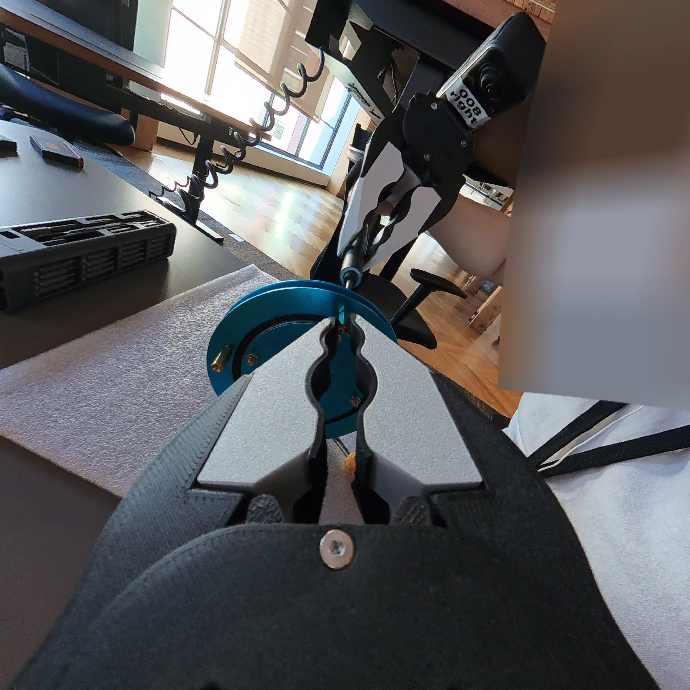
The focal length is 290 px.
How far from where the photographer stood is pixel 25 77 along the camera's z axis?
1315 millimetres

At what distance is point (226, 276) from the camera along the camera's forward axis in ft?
1.157

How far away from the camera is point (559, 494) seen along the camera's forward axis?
0.257m

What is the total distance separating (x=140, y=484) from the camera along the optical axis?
0.065 meters

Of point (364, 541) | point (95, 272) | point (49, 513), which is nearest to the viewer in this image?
point (364, 541)

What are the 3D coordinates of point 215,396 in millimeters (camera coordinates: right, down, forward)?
(-95, 38, 214)

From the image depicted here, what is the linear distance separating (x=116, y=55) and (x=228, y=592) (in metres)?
1.774

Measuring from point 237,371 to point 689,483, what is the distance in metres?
0.304

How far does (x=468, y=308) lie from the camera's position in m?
4.263

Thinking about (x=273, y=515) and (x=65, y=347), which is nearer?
(x=273, y=515)

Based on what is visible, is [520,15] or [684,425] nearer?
[520,15]

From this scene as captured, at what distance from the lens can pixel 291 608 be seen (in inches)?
1.72

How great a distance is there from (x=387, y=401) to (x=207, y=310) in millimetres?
257

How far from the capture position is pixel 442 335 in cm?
284.5

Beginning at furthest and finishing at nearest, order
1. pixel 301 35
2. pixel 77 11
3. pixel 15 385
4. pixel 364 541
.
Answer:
pixel 301 35 > pixel 77 11 > pixel 15 385 > pixel 364 541

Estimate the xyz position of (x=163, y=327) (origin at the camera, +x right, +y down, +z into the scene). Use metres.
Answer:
(-0.151, -0.014, 0.243)

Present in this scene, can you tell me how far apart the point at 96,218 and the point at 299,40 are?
5.462 meters

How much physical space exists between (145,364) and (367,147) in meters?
0.242

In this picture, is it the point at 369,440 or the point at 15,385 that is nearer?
the point at 369,440

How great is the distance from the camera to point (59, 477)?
141 mm

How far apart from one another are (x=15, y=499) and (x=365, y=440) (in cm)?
16.5

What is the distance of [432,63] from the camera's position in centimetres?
55.7

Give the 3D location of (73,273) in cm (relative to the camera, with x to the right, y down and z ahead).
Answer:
(-20.8, -5.5, 22.5)
